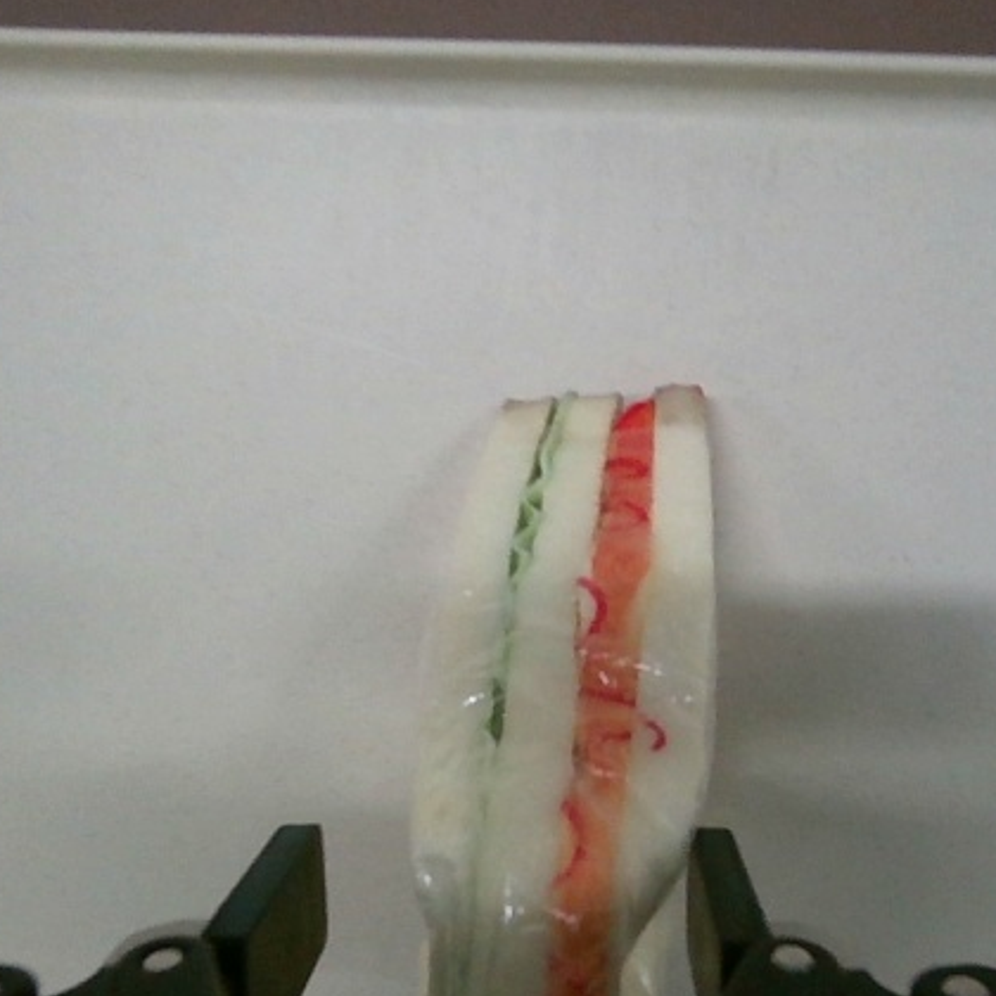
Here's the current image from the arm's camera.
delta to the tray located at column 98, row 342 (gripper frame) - left 10.1 centimetres; up 9.5 centimetres; forward 7.1 centimetres
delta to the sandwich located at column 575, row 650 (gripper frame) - right 1.2 centimetres; up 3.9 centimetres; back 0.3 centimetres
